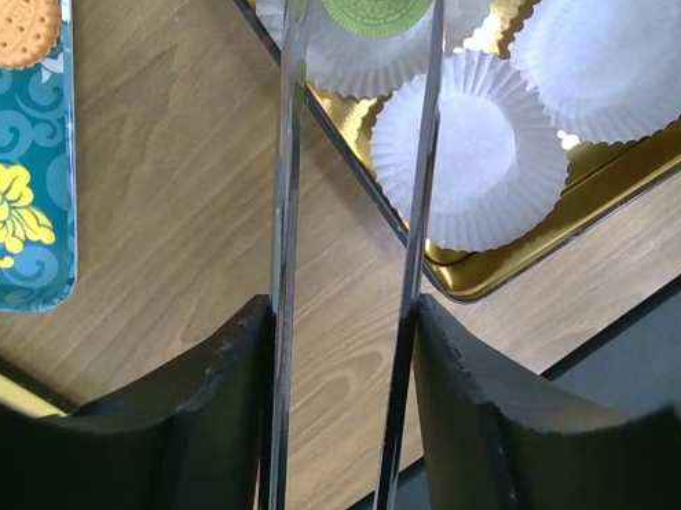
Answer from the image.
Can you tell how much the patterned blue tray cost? No, I can't tell its price from this photo.
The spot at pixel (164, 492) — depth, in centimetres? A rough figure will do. around 6 cm
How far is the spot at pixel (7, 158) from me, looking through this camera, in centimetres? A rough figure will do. around 25 cm
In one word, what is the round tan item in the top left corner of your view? Cookie
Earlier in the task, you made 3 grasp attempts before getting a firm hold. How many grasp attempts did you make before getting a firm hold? 3 attempts
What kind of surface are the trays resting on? They are resting on a brown wood-grain surface.
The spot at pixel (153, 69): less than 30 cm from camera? yes
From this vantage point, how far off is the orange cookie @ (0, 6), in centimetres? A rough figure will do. around 22 cm
